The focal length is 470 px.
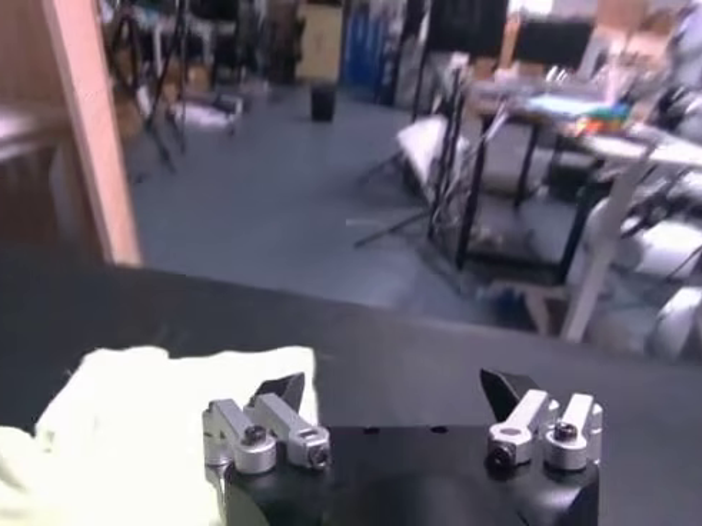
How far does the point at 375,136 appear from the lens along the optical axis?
4.638 m

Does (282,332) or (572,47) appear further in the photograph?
(572,47)

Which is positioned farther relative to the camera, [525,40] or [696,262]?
[525,40]

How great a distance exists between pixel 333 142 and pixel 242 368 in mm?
4075

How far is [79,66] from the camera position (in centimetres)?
91.1

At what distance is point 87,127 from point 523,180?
9.329 ft

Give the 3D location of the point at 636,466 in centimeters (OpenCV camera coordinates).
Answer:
(18.5, 13.1, 29.1)

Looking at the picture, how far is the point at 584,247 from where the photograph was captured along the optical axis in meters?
2.490

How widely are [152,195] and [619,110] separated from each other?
241.5 cm

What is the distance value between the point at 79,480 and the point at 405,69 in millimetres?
6290

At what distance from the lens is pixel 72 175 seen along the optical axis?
3.585 feet

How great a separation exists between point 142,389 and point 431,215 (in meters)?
1.971

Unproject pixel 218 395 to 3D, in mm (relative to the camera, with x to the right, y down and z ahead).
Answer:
(-89, 89, 317)

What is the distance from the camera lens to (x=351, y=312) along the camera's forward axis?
0.420 m

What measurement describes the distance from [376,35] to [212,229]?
5.465m

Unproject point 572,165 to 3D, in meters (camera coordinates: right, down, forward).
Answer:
(1.659, -0.731, 3.444)

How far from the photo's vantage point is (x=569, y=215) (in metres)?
3.090

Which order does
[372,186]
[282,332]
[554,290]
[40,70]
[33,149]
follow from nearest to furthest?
[282,332]
[33,149]
[40,70]
[554,290]
[372,186]

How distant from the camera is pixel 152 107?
3.662 m

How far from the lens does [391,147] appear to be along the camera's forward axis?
4300 mm

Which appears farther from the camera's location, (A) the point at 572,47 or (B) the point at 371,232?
(A) the point at 572,47

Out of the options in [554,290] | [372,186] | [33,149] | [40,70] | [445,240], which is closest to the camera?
[33,149]

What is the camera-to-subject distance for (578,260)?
2.399m
